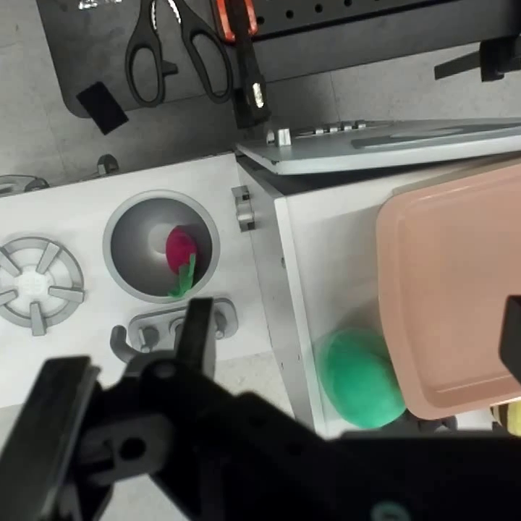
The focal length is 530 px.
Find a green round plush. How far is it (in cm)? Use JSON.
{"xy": [354, 364], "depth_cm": 34.9}
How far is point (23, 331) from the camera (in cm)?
77.2
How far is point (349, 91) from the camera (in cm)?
117.0
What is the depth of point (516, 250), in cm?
32.7
